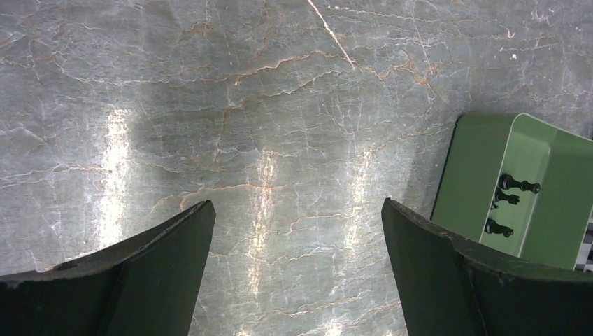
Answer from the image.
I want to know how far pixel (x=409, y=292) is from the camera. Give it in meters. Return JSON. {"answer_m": 0.113}
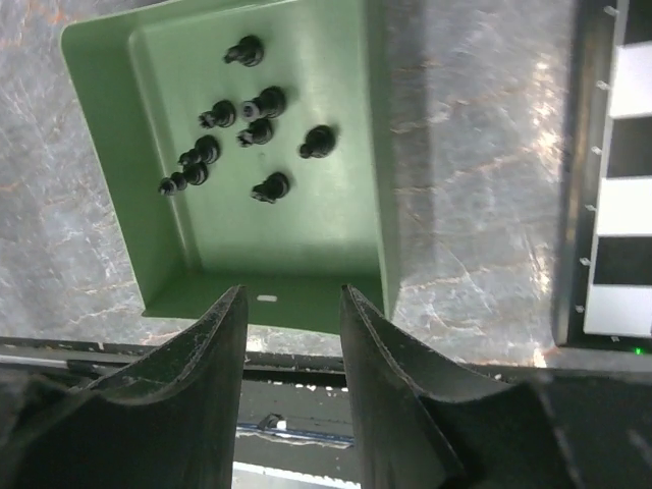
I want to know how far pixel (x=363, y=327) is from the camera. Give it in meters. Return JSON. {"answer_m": 0.105}
